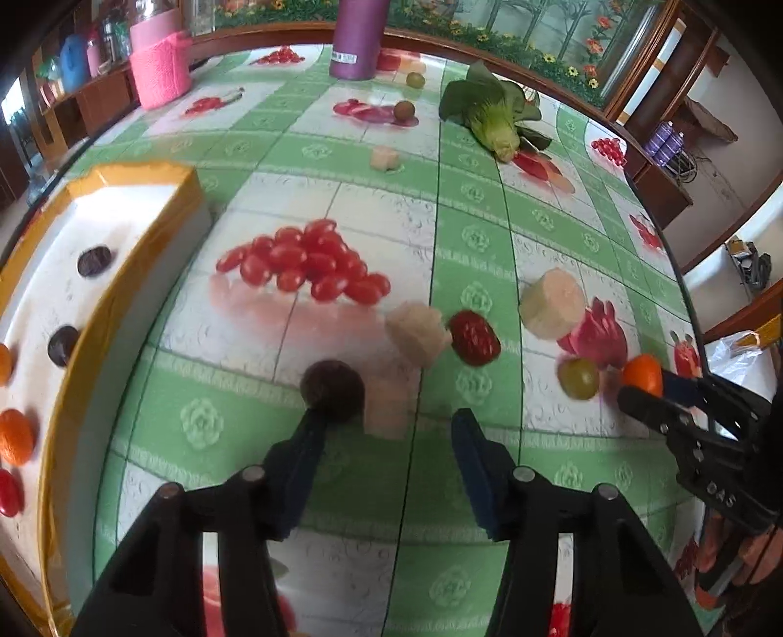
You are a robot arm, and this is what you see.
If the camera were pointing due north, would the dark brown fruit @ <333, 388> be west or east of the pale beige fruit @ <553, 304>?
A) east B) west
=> B
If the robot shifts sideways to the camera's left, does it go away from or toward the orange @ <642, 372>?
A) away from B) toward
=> A
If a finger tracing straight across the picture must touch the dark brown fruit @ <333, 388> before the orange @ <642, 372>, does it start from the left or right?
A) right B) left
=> B
